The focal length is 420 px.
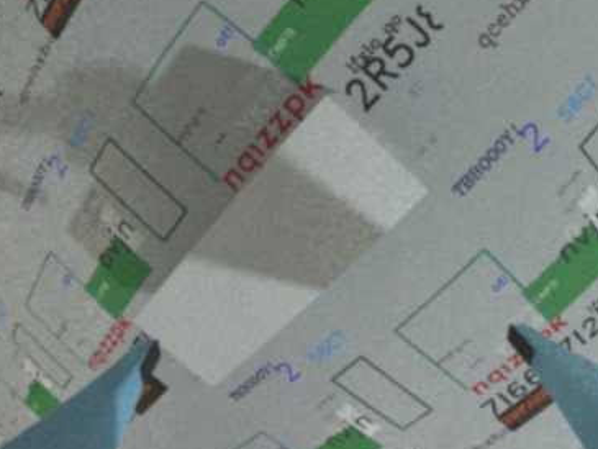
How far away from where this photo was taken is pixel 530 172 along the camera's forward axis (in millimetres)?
148

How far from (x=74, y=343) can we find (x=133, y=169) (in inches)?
4.75

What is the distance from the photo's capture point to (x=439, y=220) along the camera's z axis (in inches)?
6.31

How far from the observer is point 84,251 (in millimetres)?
197

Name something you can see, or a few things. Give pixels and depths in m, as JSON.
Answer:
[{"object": "block", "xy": [284, 240], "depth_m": 0.120}]

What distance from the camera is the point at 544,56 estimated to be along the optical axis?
5.21 inches

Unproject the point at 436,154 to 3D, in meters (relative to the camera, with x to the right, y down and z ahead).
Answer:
(0.052, -0.026, 0.152)

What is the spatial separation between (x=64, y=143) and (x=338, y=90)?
13.1cm

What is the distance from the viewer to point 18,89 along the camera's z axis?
175mm

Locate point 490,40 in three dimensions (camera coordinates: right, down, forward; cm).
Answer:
(7.1, -6.7, 13.5)

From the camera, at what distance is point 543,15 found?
12.7cm

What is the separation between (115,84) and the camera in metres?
0.166

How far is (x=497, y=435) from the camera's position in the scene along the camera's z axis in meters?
0.191
